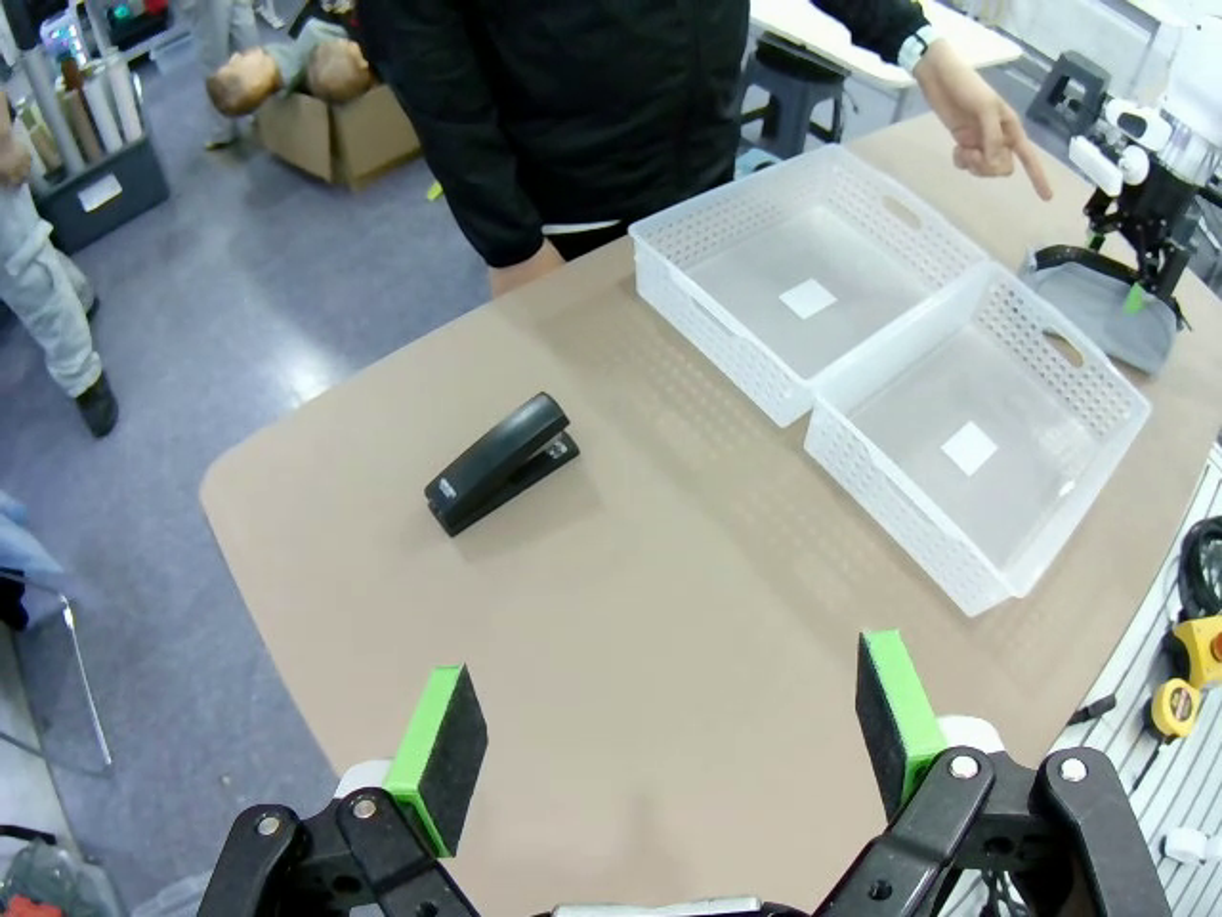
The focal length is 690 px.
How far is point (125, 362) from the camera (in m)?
1.720
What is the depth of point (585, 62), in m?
0.566
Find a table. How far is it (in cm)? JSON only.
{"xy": [669, 575], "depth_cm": 48.7}
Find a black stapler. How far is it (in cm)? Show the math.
Position in the image: (501, 465)
Edges: (431, 514), (567, 417)
Apparent span = √((567 - 431)² + (514 - 417)²) = 167 px
Real span ≈ 11.6 cm
Depth = focal length × real span / apparent span = 690 × 11.6 / 167 = 47.9 cm
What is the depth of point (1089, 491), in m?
0.463
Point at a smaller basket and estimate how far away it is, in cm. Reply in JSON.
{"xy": [726, 316], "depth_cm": 52.3}
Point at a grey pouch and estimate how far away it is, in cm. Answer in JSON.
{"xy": [1125, 321], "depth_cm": 61.6}
